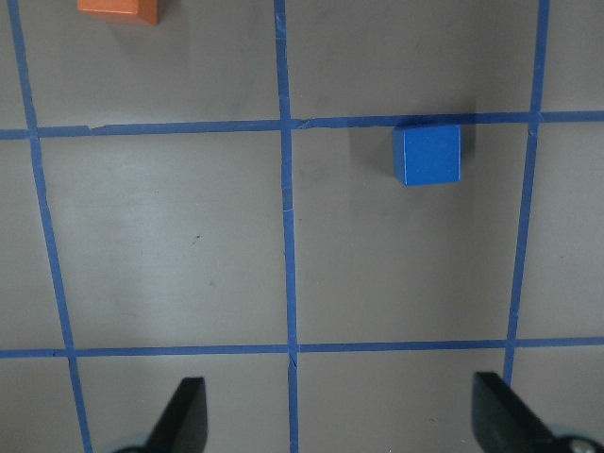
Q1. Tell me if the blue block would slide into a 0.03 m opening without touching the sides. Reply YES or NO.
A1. NO

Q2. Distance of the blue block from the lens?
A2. 0.377 m

